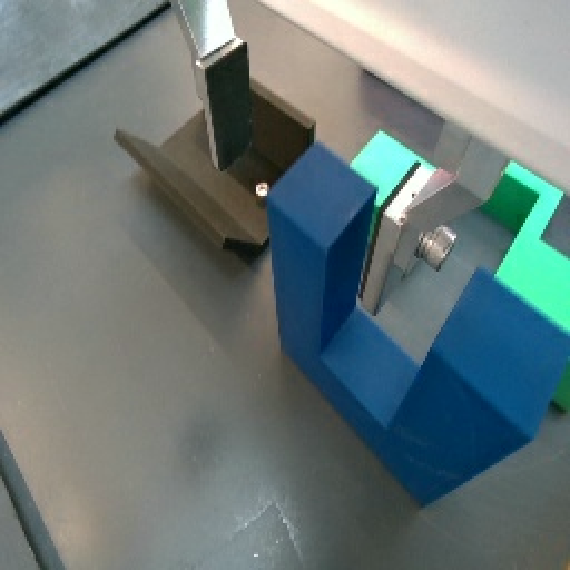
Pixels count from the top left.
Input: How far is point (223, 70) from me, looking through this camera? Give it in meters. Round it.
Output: 0.12 meters
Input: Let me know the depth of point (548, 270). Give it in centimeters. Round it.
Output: 19 centimeters
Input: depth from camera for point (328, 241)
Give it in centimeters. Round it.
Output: 12 centimeters
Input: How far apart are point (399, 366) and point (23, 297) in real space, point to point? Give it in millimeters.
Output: 250 millimeters
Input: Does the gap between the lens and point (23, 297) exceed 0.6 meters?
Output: no
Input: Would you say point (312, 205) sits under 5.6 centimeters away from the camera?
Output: no
